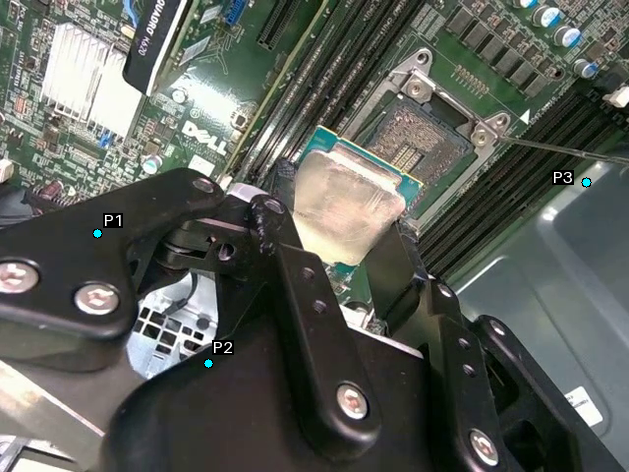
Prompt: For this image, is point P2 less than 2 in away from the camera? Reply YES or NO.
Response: NO

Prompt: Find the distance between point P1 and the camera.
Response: 2.8 in

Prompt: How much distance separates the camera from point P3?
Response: 8.8 in

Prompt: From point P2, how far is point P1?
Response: 1.3 in

